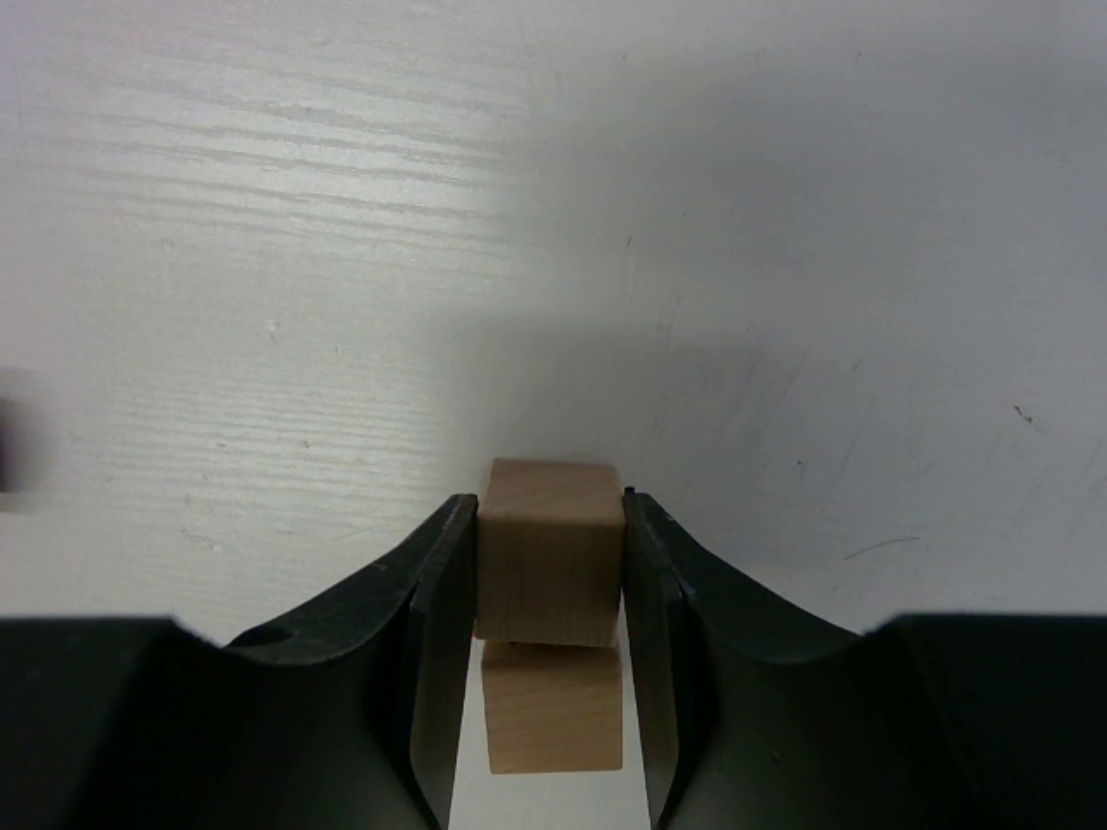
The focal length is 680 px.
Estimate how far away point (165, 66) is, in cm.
13.4
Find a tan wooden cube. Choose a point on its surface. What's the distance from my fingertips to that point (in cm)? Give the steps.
Where the fingertips would meet: at (547, 507), depth ≈ 14.9 cm
Tan wooden cube: at (550, 526), depth ≈ 12.9 cm
Ahead = object depth - fingertip depth = 12.9 - 14.9 = -2.0 cm
Right of the fingertips ≈ 0.1 cm
Down from the fingertips ≈ 0.1 cm
Total distance = √(ahead² + right² + down²) = √((-2.0)² + 0.1² + 0.1²) = 2.0 cm
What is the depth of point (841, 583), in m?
0.170
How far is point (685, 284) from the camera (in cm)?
14.7
